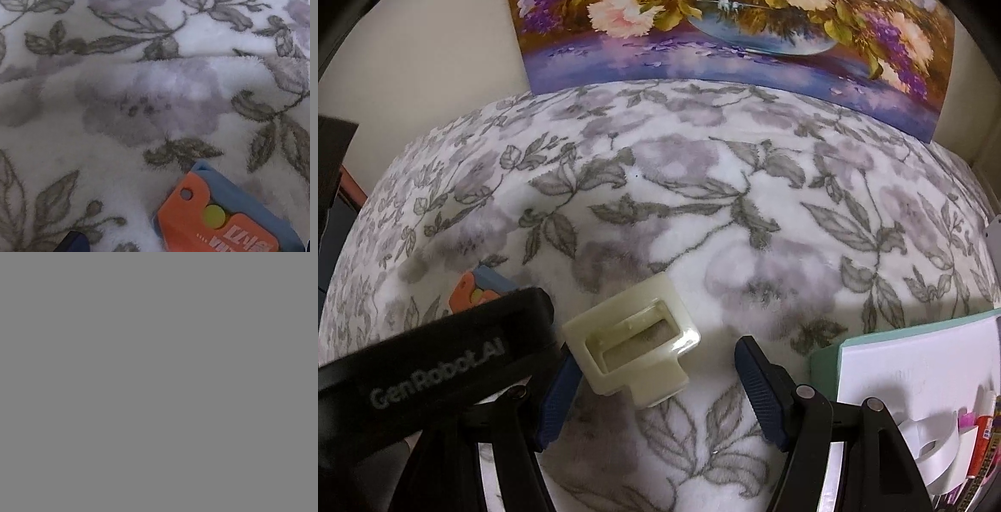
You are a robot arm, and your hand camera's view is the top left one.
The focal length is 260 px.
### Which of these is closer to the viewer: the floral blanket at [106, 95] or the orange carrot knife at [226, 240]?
the orange carrot knife

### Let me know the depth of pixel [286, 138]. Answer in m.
0.130 m

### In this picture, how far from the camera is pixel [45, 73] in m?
0.147 m

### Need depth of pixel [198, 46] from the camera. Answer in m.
0.155 m

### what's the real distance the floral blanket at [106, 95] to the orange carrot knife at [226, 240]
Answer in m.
0.091 m

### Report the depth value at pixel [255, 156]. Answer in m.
0.127 m

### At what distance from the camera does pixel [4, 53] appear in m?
0.155 m

